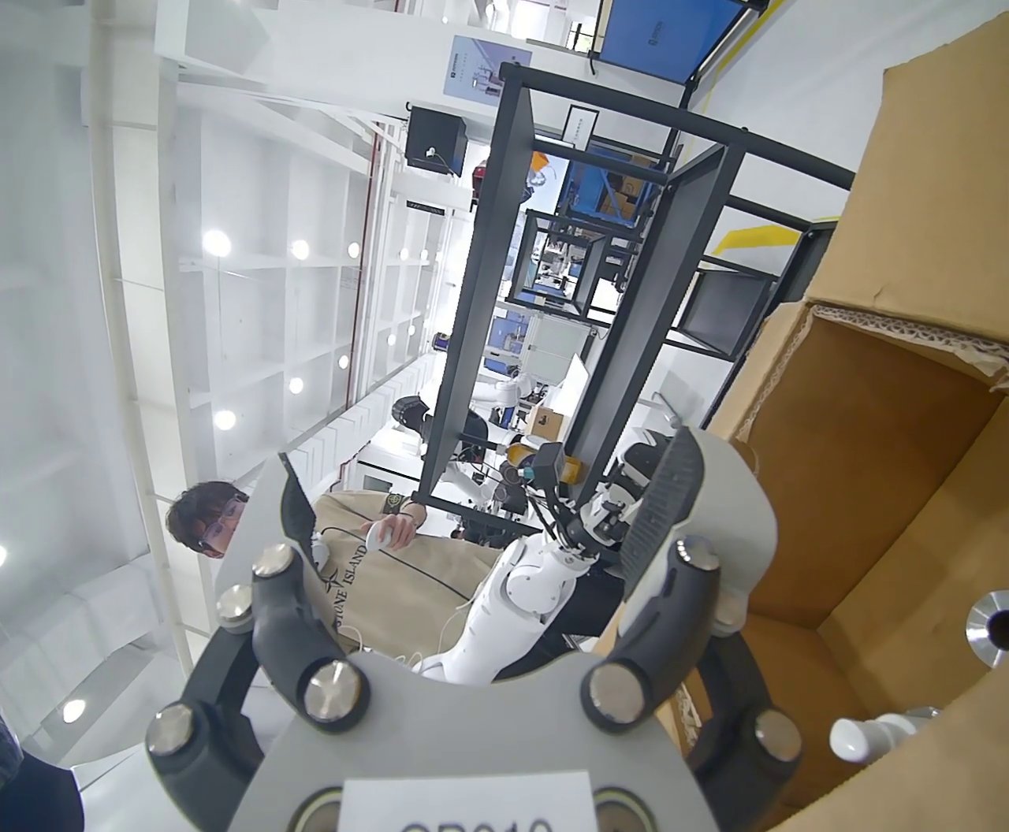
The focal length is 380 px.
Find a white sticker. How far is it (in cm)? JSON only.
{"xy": [523, 801], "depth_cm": 4.5}
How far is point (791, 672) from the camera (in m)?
0.248
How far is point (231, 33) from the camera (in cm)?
236.7
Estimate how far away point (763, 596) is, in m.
0.288
